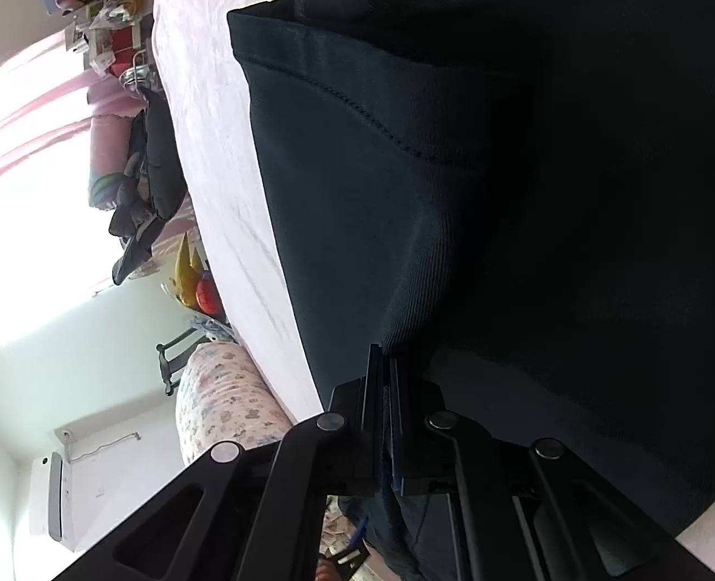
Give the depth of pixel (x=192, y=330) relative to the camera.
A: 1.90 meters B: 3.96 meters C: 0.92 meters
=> A
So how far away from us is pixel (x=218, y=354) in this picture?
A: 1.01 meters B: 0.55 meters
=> A
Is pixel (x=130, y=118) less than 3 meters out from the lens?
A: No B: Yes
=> B
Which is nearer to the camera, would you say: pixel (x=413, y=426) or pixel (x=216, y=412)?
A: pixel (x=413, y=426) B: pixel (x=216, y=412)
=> A
